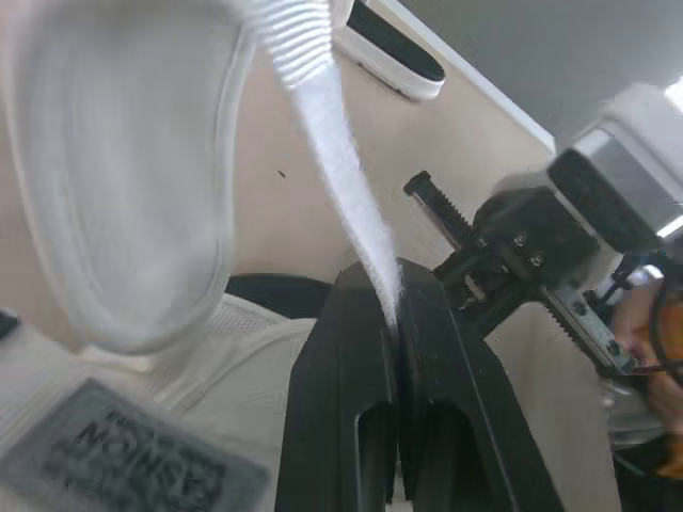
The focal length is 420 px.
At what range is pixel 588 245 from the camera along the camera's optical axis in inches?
6.27

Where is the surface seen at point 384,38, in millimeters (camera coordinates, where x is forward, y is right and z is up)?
(403, 39, 209)

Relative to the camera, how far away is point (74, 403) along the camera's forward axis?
0.087 meters

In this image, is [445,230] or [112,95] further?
[445,230]

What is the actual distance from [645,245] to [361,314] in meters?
0.107

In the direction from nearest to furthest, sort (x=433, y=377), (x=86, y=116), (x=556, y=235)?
(x=433, y=377) → (x=86, y=116) → (x=556, y=235)

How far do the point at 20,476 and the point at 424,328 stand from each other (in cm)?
7.7

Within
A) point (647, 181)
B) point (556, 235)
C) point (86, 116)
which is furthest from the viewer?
point (556, 235)

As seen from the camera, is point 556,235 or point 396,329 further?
point 556,235

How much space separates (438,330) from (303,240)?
0.160m

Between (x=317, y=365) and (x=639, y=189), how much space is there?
4.30 inches

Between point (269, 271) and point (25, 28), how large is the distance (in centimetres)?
13.2

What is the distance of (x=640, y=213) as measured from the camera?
0.387 feet

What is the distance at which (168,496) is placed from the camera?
0.081 m

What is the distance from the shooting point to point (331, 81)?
6.5 centimetres

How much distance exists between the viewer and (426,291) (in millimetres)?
72

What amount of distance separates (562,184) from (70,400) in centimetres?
15.7

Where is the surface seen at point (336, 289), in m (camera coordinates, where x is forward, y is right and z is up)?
(0.075, -0.001, -0.006)

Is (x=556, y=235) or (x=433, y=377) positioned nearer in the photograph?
(x=433, y=377)

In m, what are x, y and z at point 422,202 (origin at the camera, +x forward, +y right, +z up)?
(0.206, 0.038, 0.026)

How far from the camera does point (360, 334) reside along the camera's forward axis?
0.065 meters

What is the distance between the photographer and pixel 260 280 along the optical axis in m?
0.182

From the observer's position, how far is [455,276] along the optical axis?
0.596 feet
